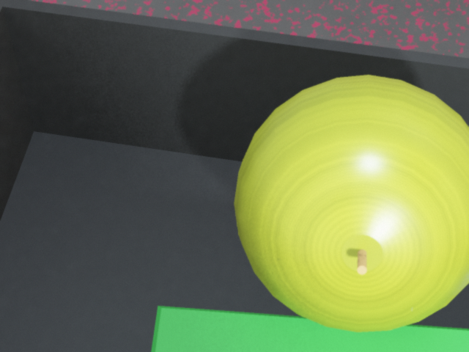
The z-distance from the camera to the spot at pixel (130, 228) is 0.410 meters.
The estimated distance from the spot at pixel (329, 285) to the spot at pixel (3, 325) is 0.147 meters.
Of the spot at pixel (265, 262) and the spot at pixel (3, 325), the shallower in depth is the spot at pixel (265, 262).
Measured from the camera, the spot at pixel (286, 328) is 0.318 meters away.
